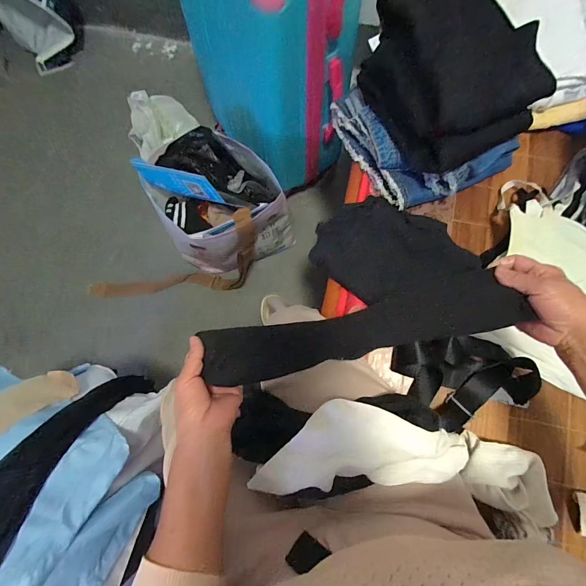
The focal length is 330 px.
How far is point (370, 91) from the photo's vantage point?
576 millimetres

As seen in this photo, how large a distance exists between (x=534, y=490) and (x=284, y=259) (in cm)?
85.0

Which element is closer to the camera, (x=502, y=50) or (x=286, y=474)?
(x=286, y=474)

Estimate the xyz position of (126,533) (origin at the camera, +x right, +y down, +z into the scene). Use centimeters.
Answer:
(-27.4, 40.0, 52.9)

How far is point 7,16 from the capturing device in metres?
1.24

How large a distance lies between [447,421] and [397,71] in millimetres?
540

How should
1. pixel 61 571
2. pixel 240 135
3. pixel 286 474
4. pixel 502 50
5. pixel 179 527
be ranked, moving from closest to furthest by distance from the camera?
pixel 179 527
pixel 286 474
pixel 61 571
pixel 502 50
pixel 240 135

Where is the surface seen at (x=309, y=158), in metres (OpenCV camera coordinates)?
(0.051, -0.380, 0.966)

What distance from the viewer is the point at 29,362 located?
1055 mm

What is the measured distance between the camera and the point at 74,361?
1.05m

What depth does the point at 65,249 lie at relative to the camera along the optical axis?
1.44 metres

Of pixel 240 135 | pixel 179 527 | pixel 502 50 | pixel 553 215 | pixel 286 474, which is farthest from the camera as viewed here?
pixel 240 135

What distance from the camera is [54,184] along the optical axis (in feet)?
4.63

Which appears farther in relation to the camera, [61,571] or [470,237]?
[470,237]

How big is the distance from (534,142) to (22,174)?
1.67 meters

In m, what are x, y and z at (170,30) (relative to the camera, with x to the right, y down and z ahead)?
(-0.446, -0.956, 1.298)

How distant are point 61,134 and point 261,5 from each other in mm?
1184

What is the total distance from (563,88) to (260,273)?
812mm

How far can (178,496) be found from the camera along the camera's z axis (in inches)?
12.02

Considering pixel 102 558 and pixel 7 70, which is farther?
pixel 7 70

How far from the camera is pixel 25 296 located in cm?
109.2

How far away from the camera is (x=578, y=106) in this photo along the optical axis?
0.56 metres

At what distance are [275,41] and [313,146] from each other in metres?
0.29
